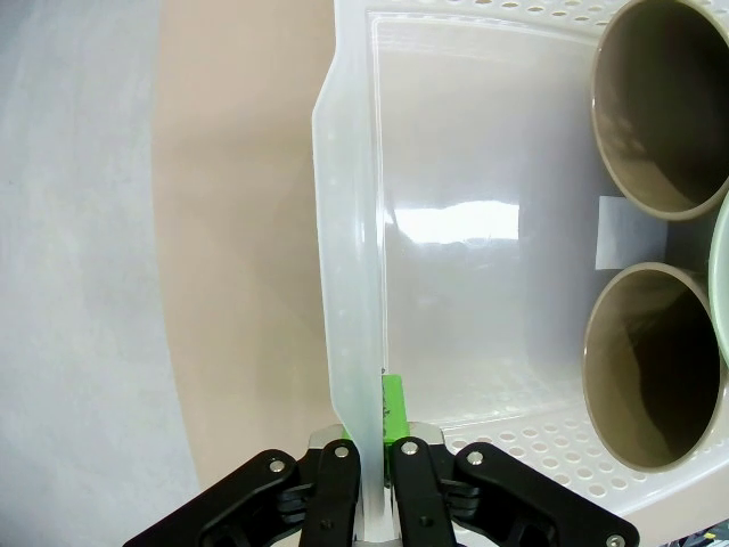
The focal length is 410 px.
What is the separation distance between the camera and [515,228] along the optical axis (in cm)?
19.8

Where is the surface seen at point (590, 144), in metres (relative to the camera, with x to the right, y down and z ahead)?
(0.120, -0.072, 0.188)

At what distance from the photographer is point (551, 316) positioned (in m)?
0.210

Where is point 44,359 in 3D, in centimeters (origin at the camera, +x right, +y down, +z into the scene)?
(-103.3, 25.9, 103.5)

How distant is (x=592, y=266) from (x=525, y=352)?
61 mm

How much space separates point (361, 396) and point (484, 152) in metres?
0.138

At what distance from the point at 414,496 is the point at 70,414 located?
1460mm

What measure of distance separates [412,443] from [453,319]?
0.364ft

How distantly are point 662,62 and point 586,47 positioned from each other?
0.048 meters

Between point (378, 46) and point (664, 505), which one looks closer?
point (378, 46)

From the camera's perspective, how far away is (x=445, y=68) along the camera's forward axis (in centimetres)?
18.0

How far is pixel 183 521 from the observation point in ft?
0.248

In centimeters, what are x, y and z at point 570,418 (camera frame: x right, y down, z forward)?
(12.1, 8.2, 21.2)

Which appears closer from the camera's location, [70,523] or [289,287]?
[289,287]

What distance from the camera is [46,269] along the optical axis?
95.5cm

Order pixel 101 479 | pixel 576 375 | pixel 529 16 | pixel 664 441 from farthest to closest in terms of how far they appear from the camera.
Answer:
pixel 101 479 > pixel 576 375 > pixel 529 16 > pixel 664 441

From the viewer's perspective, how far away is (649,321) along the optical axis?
0.180 meters

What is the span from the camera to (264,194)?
0.198m

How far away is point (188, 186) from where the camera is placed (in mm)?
199

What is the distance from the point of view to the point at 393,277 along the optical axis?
202mm

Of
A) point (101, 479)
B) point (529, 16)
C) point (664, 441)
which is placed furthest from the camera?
point (101, 479)

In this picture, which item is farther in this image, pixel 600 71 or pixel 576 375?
pixel 576 375

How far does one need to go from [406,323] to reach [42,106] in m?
1.232
